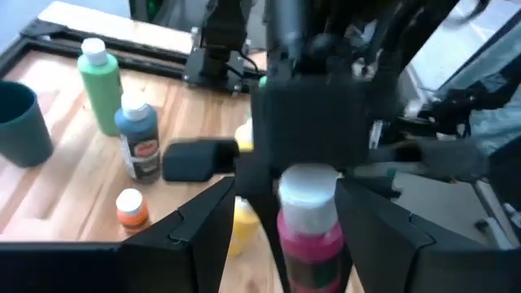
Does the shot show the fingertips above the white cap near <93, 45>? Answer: no
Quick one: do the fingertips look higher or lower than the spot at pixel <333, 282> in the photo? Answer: higher
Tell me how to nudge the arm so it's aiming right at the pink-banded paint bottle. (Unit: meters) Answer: 0.013 m to the right, 0.024 m down
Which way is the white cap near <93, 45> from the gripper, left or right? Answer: left
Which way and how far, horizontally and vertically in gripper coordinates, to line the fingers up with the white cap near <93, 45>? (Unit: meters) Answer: 0.238 m to the left, 0.067 m up
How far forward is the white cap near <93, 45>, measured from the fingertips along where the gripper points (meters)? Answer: approximately 0.278 m
